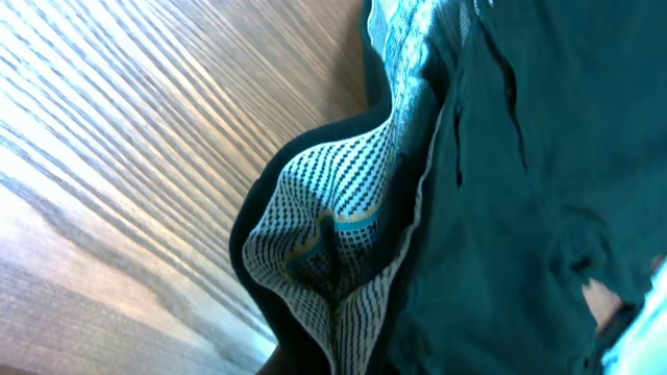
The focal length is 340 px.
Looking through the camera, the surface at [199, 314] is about 0.234 m away.
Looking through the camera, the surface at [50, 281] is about 0.192 m away.
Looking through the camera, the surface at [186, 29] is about 0.167 m away.
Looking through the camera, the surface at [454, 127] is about 0.226 m away.
